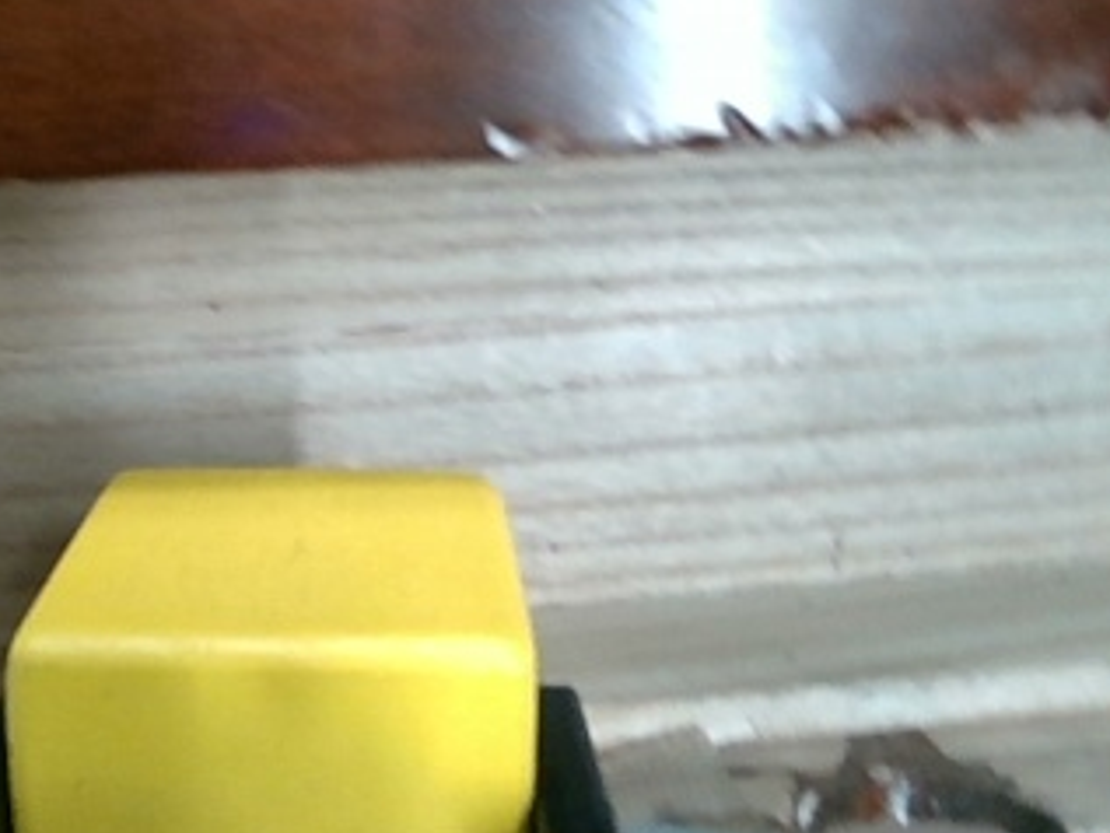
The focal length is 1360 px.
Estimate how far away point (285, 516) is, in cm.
15.6
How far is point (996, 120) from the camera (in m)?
0.159
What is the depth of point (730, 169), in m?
0.247
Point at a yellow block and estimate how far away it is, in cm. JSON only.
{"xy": [274, 666], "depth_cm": 12.4}
